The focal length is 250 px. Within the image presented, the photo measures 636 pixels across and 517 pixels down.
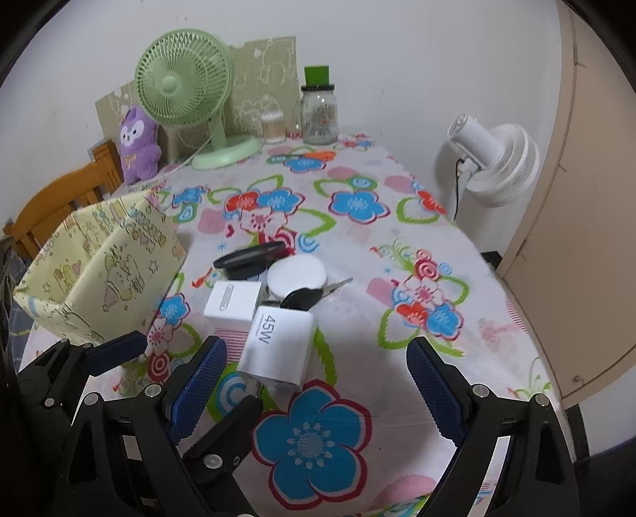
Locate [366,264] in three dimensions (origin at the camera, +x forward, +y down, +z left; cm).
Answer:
(24.2, -0.8, -5.1)

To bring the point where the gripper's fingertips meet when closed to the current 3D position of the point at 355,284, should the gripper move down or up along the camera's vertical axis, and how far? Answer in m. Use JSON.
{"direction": "up", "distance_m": 0.025}

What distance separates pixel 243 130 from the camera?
55.7cm

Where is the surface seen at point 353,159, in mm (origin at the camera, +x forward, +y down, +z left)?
(425, -213, -72)

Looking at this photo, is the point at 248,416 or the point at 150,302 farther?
the point at 150,302

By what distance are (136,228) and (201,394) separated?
17.6cm

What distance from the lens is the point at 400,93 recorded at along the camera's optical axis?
0.520 meters

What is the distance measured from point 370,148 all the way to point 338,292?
0.392 m

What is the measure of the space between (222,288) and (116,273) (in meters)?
0.099

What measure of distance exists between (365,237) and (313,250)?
2.42 inches

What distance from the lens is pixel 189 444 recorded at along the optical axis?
0.131 m

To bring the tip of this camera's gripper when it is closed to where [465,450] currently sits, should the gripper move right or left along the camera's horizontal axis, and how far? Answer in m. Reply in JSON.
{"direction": "right", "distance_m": 0.038}

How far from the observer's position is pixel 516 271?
3.167ft

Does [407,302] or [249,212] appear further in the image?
[249,212]

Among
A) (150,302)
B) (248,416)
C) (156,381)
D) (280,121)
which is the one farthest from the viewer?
(280,121)

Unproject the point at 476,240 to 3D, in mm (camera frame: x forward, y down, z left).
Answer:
(1005, -154, -782)

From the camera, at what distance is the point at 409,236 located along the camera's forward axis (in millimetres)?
269

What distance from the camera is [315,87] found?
394 millimetres

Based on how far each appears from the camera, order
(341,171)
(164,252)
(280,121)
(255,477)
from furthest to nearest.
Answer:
(280,121) > (341,171) > (164,252) > (255,477)

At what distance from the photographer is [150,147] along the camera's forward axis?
450 mm

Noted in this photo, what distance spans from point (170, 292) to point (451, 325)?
282 mm

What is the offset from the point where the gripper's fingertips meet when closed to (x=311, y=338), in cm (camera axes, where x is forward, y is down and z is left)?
(4.3, 1.1, 0.5)

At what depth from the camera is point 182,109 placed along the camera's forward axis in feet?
1.062

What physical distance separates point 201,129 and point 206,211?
0.384 meters

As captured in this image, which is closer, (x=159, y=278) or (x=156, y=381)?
(x=156, y=381)

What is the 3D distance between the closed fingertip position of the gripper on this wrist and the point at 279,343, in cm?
4.5

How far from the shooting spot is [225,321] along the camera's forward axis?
0.188 meters
